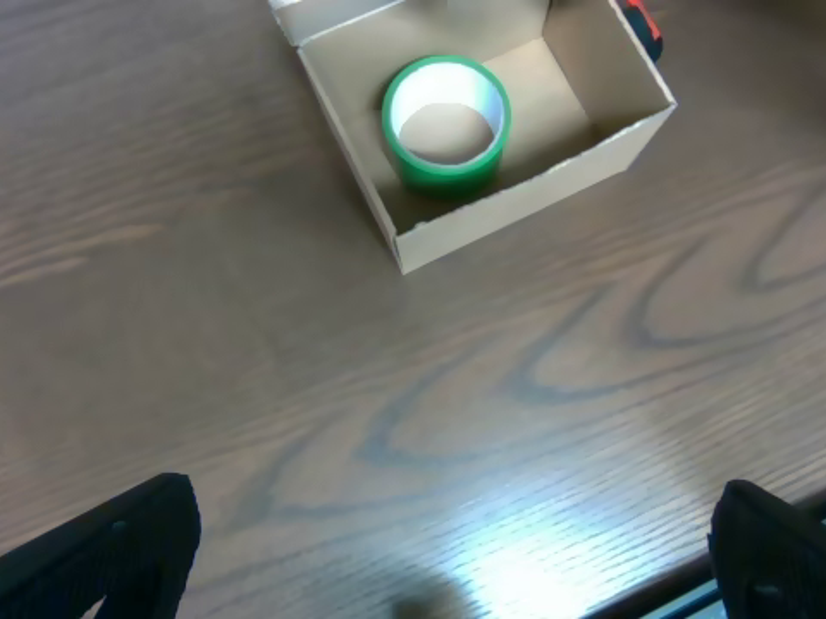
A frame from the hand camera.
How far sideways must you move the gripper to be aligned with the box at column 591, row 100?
Right: 0.106 meters
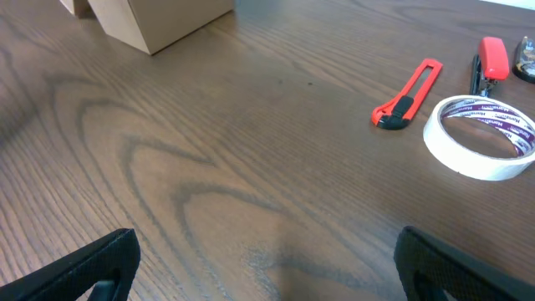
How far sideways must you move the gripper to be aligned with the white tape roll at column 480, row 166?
Right: 0.186 meters
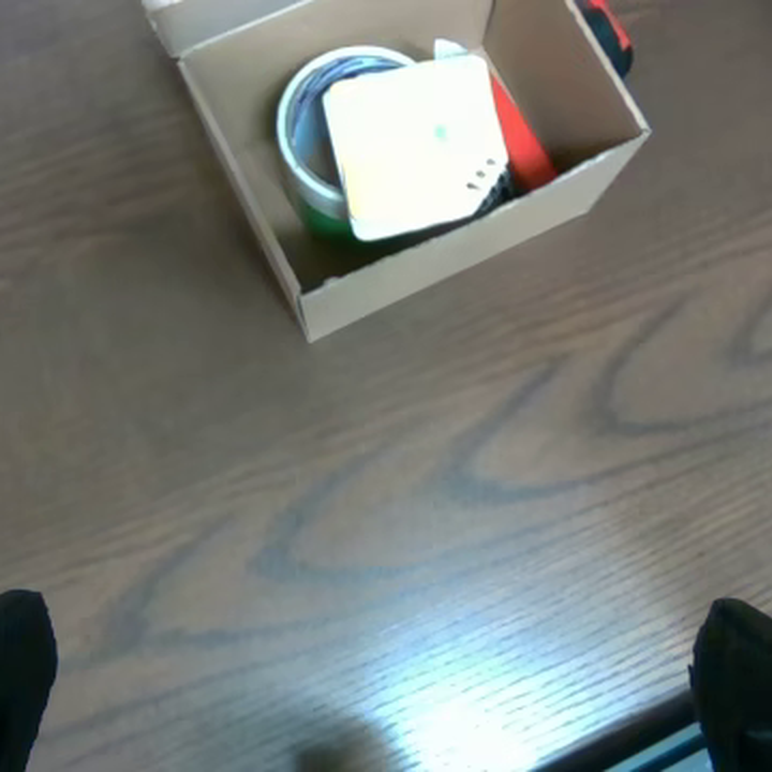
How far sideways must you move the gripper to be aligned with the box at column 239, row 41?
Left: 0.065 meters
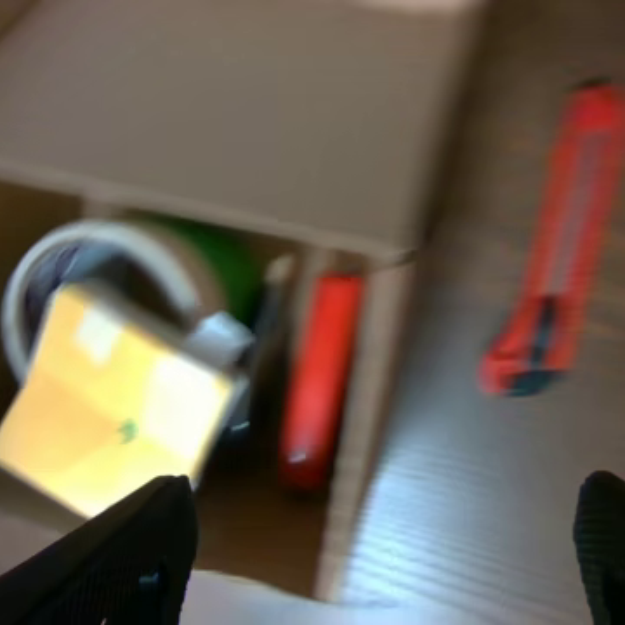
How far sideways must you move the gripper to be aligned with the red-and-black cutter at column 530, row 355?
Right: 0.069 meters
